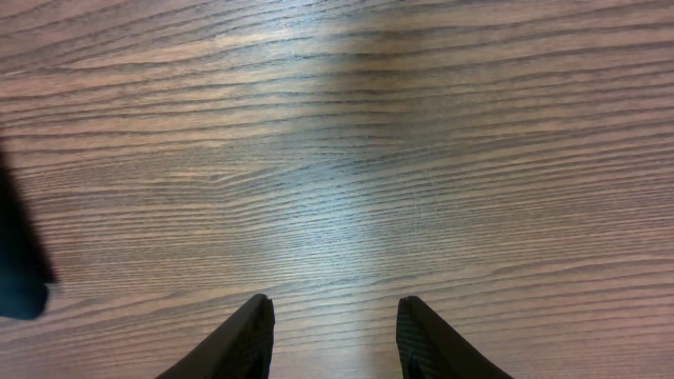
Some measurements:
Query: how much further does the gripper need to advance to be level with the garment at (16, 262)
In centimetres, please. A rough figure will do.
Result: 12
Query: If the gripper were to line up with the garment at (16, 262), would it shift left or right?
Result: left
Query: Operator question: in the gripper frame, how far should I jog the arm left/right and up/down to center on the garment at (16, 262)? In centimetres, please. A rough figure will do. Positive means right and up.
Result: [-23, -8]
